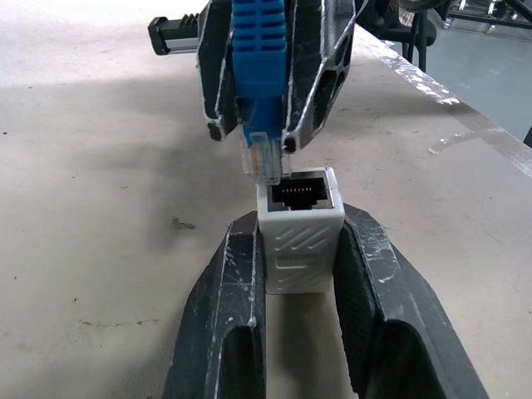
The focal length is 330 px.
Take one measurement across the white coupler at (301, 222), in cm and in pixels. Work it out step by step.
Physical span ~ 3.4 cm
Edge pixels: (295, 172), (310, 292)
Span in pixels = sqrt((310 - 295)**2 + (292 - 172)**2) = 121 px
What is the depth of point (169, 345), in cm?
8.2
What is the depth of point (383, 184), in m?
0.129
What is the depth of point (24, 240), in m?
0.101
